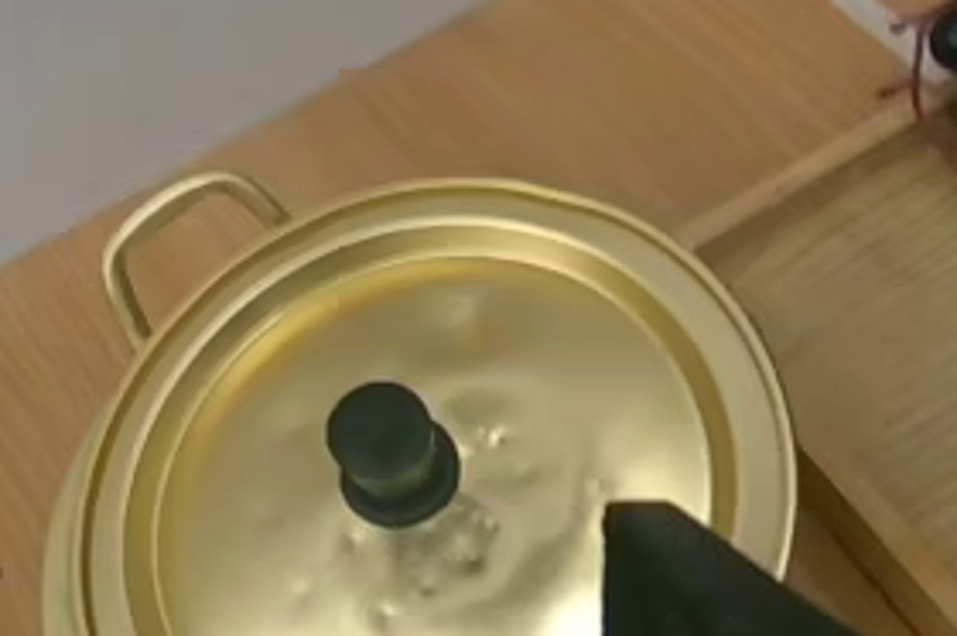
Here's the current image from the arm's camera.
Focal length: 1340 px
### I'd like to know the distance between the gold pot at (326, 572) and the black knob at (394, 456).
36 millimeters

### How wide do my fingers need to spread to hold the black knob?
33 millimeters

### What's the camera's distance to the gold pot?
297 millimeters

